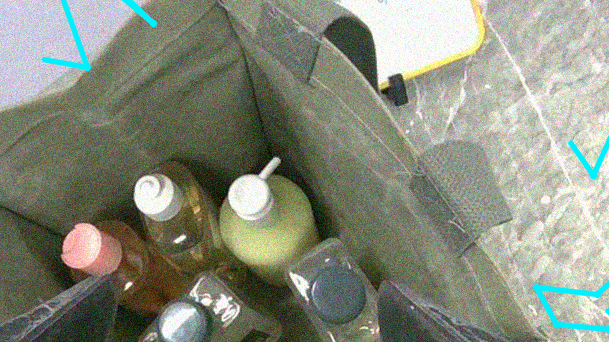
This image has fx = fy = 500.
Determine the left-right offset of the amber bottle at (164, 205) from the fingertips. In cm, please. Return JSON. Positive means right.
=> {"right_cm": -6.3}
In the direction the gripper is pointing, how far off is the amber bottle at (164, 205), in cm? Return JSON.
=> {"result_cm": 15.7}
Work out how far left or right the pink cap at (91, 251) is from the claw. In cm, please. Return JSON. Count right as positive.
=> {"right_cm": -10.7}
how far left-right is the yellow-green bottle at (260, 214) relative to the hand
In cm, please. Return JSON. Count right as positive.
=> {"right_cm": 0.5}
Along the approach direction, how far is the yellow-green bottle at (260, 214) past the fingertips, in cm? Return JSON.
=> {"result_cm": 15.7}
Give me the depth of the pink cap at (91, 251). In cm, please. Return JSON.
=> {"result_cm": 33.3}
